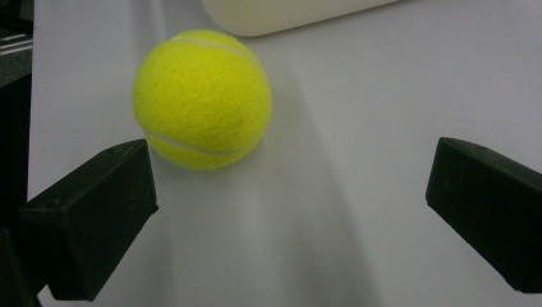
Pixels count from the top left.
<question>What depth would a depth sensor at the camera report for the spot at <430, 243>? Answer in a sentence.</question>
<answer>Along the camera's viewing axis, the spot at <430, 243> is 0.146 m out.</answer>
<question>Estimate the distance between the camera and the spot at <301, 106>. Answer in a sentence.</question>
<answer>Looking through the camera, the spot at <301, 106> is about 0.179 m away.</answer>
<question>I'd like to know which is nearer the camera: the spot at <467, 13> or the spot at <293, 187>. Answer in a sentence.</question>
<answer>Of the spot at <467, 13> and the spot at <293, 187>, the lower depth value goes to the spot at <293, 187>.</answer>
